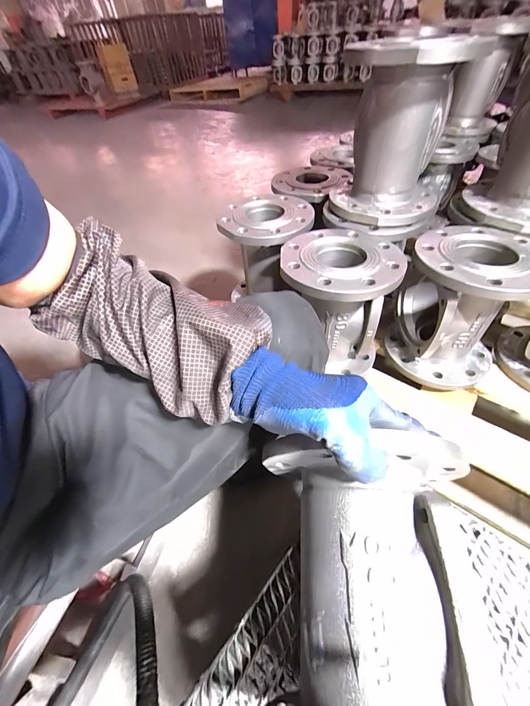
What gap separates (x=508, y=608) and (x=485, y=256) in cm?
46.4

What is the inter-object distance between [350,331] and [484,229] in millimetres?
275

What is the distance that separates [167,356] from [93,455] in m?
0.133

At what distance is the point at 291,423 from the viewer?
0.677 feet

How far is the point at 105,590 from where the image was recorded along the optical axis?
0.510m

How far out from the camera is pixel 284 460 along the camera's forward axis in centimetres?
27.1

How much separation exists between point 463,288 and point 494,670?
423 mm

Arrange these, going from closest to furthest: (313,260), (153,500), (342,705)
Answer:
(342,705)
(153,500)
(313,260)

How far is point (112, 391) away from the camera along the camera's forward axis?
0.287m

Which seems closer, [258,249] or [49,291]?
[49,291]

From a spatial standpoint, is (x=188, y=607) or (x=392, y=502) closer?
(x=392, y=502)

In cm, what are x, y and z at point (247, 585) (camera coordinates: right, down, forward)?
(-3.0, 40.3, 49.5)

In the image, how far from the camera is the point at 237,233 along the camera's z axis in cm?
52.5

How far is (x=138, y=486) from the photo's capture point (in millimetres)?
298

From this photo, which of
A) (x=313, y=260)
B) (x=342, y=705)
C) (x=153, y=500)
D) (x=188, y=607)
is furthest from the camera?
(x=188, y=607)

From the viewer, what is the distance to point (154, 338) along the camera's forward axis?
23.9cm

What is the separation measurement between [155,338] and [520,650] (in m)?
0.488

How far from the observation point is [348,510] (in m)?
0.234

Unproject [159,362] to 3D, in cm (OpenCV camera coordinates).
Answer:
(-8.9, 0.8, 24.2)

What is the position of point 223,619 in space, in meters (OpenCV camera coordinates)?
(-0.068, 0.440, 0.470)

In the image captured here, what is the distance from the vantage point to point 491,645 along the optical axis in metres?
0.302

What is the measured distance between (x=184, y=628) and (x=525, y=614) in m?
0.483
